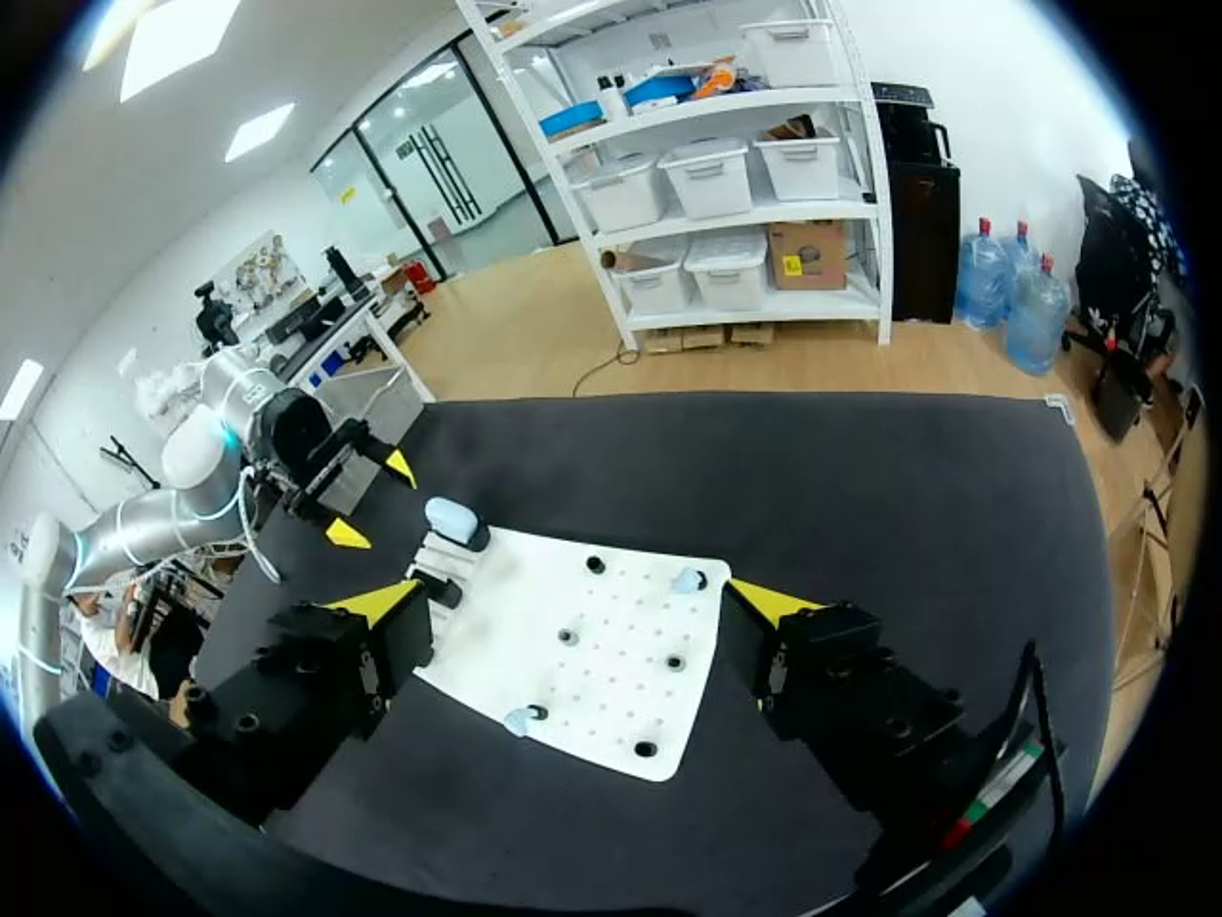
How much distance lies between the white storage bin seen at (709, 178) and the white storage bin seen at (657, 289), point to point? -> 56 centimetres.
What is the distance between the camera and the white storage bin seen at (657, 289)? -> 155 centimetres.
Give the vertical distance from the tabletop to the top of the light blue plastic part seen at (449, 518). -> 6 centimetres.
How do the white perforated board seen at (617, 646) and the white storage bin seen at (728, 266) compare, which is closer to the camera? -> The white perforated board.
